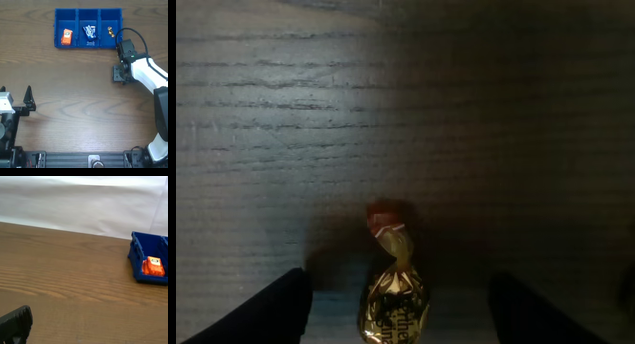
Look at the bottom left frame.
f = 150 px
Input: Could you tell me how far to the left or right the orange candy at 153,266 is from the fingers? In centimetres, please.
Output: Something like 11.5 centimetres to the right.
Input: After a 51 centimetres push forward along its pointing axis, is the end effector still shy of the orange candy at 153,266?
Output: no
